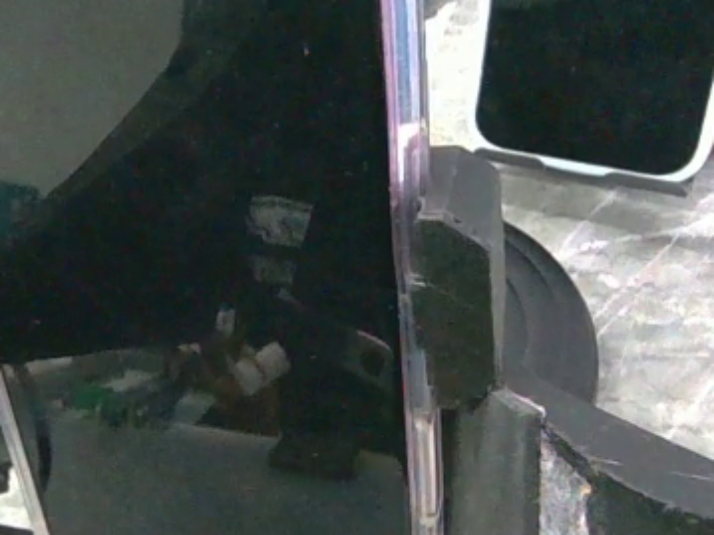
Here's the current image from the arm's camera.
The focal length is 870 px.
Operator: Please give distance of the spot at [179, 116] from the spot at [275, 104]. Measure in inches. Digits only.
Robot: 0.5
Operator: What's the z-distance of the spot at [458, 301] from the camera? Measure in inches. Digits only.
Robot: 4.5
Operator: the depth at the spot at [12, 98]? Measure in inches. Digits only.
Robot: 4.5
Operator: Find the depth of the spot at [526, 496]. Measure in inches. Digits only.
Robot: 4.1
